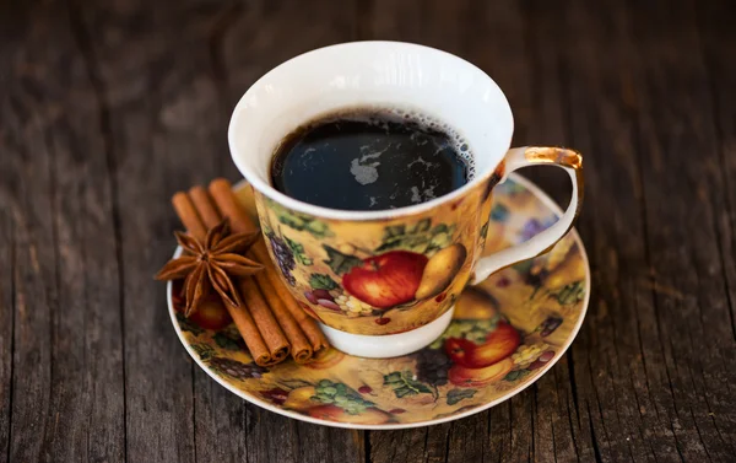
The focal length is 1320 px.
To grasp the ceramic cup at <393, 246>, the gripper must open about 10.0cm.
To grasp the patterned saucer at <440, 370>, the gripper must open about 12.0cm.
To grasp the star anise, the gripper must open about 3.9cm.
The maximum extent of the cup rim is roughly 8.5cm.
